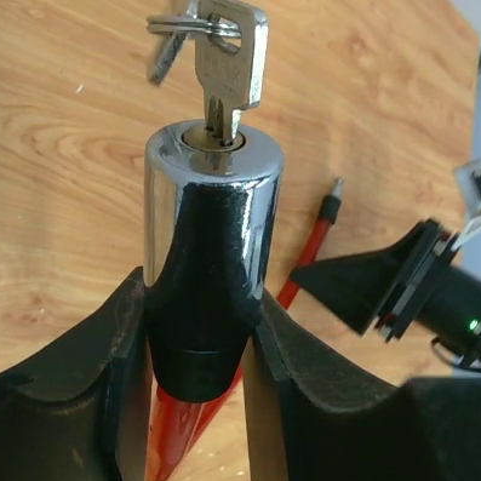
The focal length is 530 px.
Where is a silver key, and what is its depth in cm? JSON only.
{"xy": [229, 64], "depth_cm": 9.1}
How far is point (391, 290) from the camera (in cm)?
39.9
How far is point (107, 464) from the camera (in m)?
0.072
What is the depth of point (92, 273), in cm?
33.1
